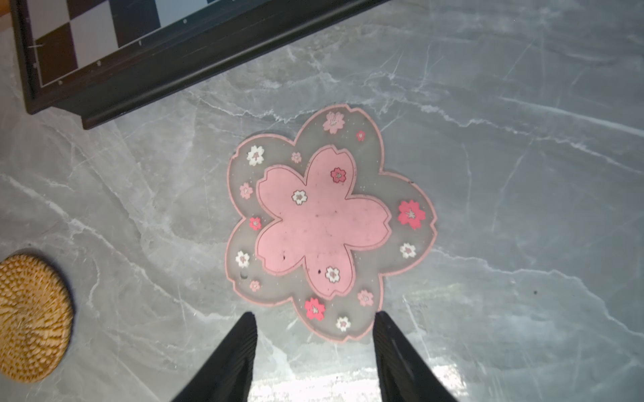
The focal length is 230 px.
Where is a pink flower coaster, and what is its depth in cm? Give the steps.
Location: (334, 228)
Opposite edges: (255, 303), (381, 136)
Span in the image = sqrt((381 - 255)^2 + (303 - 136)^2) = 209 px
Actual span: about 14.7 cm
Depth = focal length * actual span / span in the image = 230 * 14.7 / 209 = 16.2 cm
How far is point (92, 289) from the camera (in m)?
0.198
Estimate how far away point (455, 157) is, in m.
0.150
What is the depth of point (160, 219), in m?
0.189
